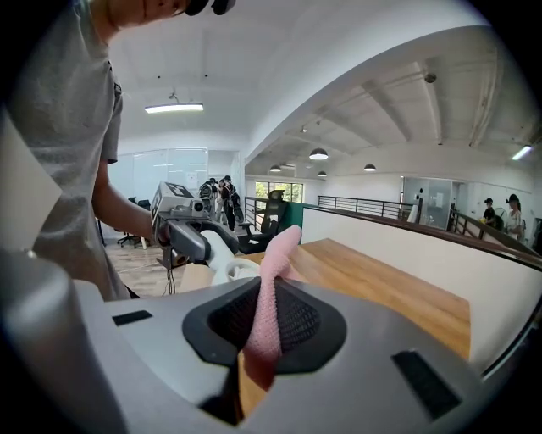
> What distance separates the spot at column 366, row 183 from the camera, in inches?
Maybe 189.5 inches.
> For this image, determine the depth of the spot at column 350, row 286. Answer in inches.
The spot at column 350, row 286 sits about 17.6 inches away.
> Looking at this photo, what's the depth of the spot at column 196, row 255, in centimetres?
I'd estimate 14.9 centimetres.
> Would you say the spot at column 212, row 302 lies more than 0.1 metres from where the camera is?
No
